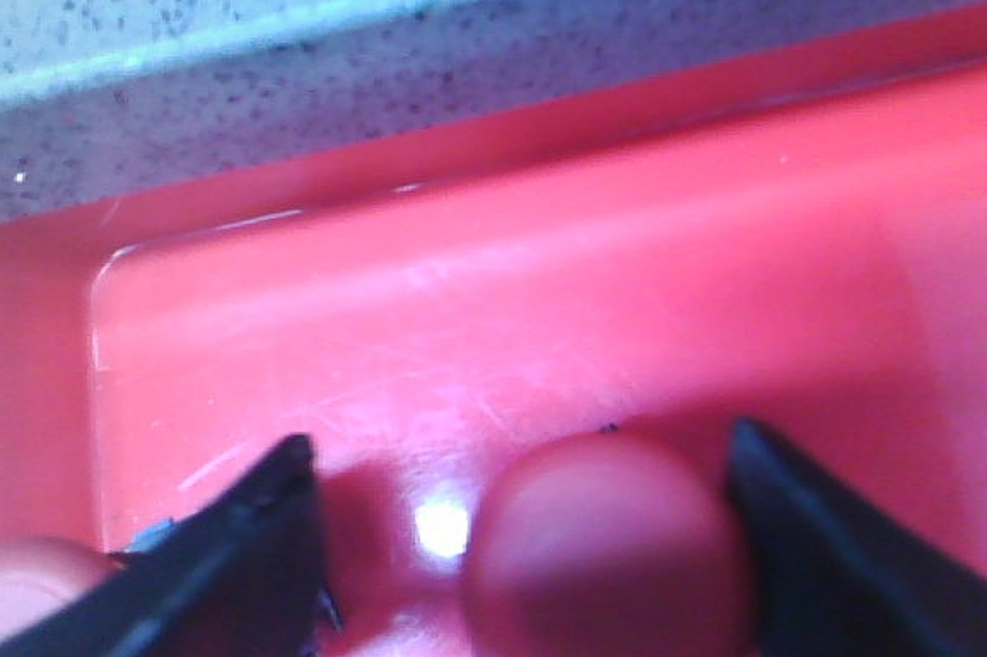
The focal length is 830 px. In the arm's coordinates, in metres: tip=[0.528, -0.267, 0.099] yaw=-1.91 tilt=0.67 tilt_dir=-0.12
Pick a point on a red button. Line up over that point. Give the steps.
Red button: at (608, 565)
Going straight down, the gripper lands at: (533, 490)
Error right in the picture ≈ 0.011 m
Error up in the picture ≈ -0.009 m
Picture right, in the arm's axes = (cos(yaw), sin(yaw)) = (cos(-1.91), sin(-1.91)) = (-0.333, -0.943)
Picture up, in the arm's axes = (-sin(yaw), cos(yaw)) = (0.943, -0.333)
Move = error right × picture right + error up × picture up = 0.011 × (-0.333, -0.943) + (-0.009) × (0.943, -0.333) = (-0.012, -0.007) m
Goal = tip + move = (0.528, -0.267) + (-0.012, -0.007) = (0.516, -0.274) m
Length of the move = √((-0.012)² + (-0.007)²) = 0.014 m
Lined up already (within 0.02 m)? 0.014 < 0.02, so yes
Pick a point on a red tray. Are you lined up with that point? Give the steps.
Red tray: at (574, 282)
Going straight down, the gripper lands at: (533, 490)
Error right in the picture ≈ 0.000 m
Error up in the picture ≈ 0.048 m
Picture right, in the arm's axes = (cos(yaw), sin(yaw)) = (cos(-1.91), sin(-1.91)) = (-0.333, -0.943)
Picture up, in the arm's axes = (-sin(yaw), cos(yaw)) = (0.943, -0.333)
Move = error right × picture right + error up × picture up = 0.000 × (-0.333, -0.943) + 0.048 × (0.943, -0.333) = (0.045, -0.016) m
Goal = tip + move = (0.528, -0.267) + (0.045, -0.016) = (0.573, -0.283) m
Length of the move = √(0.045² + (-0.016)²) = 0.048 m
Lined up (within 0.02 m)? 0.048 ≥ 0.02, so no
